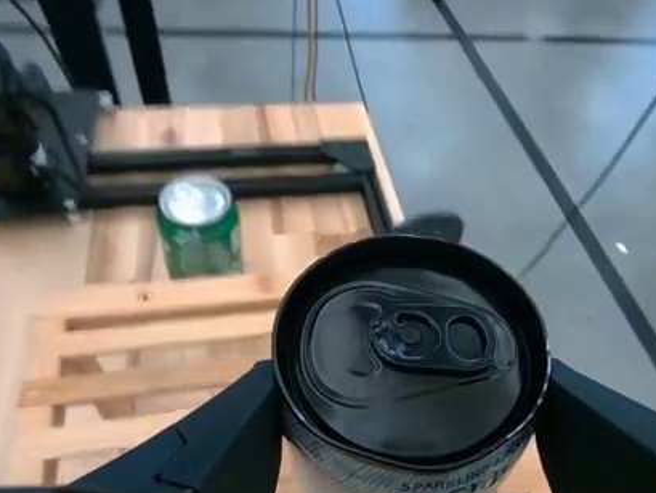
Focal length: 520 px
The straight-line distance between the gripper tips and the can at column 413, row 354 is 14 mm.
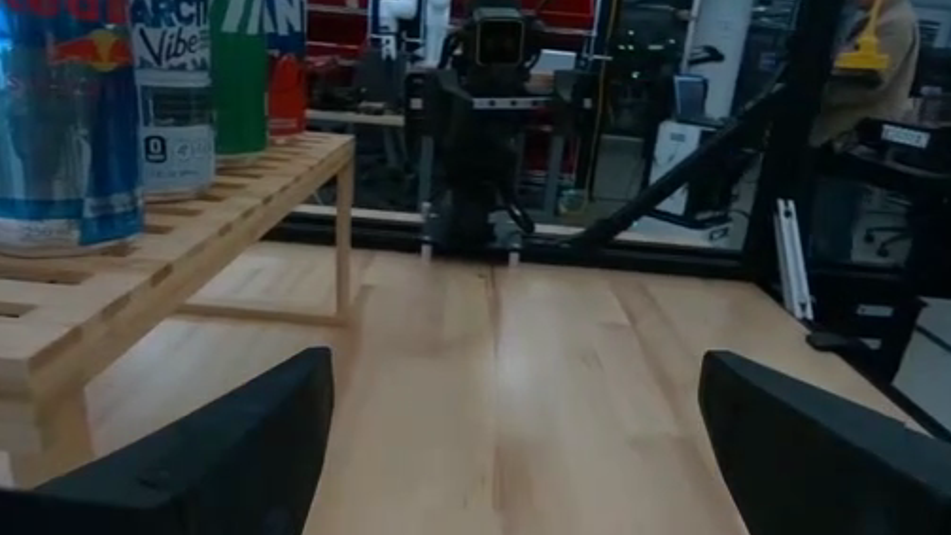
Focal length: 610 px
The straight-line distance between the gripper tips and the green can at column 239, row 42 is 296 mm.
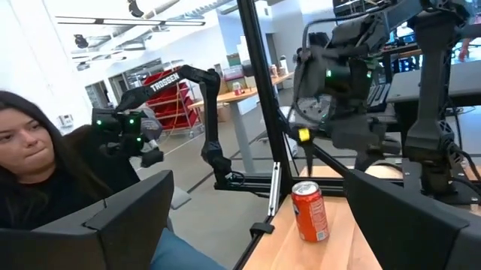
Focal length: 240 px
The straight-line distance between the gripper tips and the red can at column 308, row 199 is 422 mm.
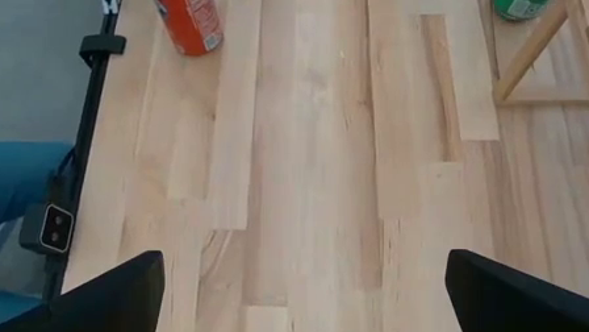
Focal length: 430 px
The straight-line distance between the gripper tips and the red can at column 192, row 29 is 447 mm.
